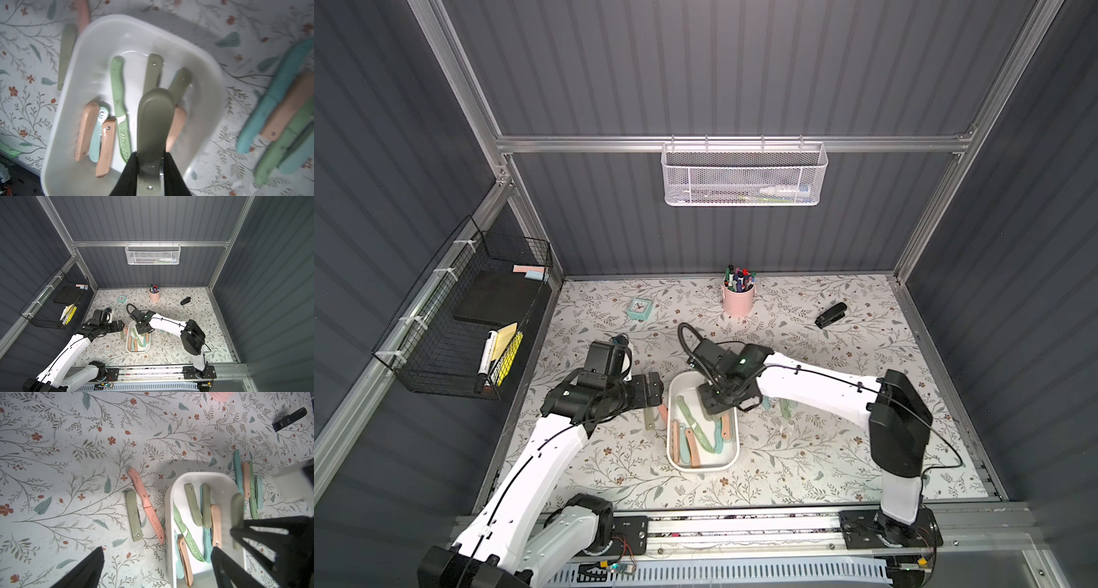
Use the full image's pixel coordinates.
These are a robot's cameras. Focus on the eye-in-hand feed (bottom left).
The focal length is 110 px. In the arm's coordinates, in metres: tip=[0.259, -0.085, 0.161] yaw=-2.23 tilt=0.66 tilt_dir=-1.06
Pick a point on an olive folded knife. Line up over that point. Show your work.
Olive folded knife: at (133, 515)
Spot straight below the gripper: (137, 524)
Gap right in the image ≈ -0.009 m
Gap up in the image ≈ 0.017 m
Image right, in the arm's axes = (cos(yaw), sin(yaw)) = (cos(-2.23), sin(-2.23)) = (-0.612, -0.790)
Image up, in the arm's axes = (-sin(yaw), cos(yaw)) = (0.790, -0.612)
Move = gap right * image right + gap up * image up = -0.009 * (-0.612, -0.790) + 0.017 * (0.790, -0.612) = (0.019, -0.003) m
Target = tip + move = (0.259, -0.085) + (0.019, -0.003) = (0.278, -0.088) m
Length of the move = sqrt(0.019^2 + (-0.003)^2) = 0.019 m
Lined up already (within 0.02 m)? 0.019 < 0.02, so yes
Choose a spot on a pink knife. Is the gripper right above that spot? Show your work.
Pink knife: at (146, 508)
Spot straight below the gripper: (137, 524)
Gap right in the image ≈ 0.018 m
Gap up in the image ≈ 0.029 m
Image right, in the arm's axes = (cos(yaw), sin(yaw)) = (cos(-2.23), sin(-2.23)) = (-0.612, -0.790)
Image up, in the arm's axes = (-sin(yaw), cos(yaw)) = (0.790, -0.612)
Move = gap right * image right + gap up * image up = 0.018 * (-0.612, -0.790) + 0.029 * (0.790, -0.612) = (0.012, -0.032) m
Target = tip + move = (0.259, -0.085) + (0.012, -0.032) = (0.271, -0.117) m
Length of the move = sqrt(0.012^2 + (-0.032)^2) = 0.034 m
Lined up (within 0.02 m)? 0.034 >= 0.02, so no
